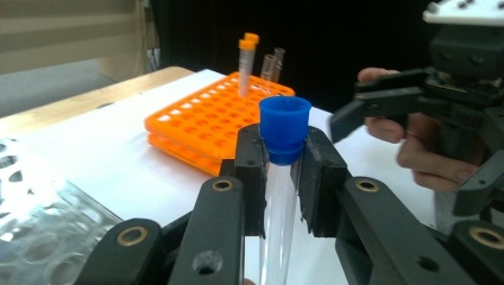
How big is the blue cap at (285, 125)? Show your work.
Actual size ~ 2.8 cm
Endpoints: (285, 96), (285, 164)
Size in pixels = 164 - 96 = 68 px
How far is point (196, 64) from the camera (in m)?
1.493
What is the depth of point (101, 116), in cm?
39.6
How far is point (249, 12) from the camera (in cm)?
117.2
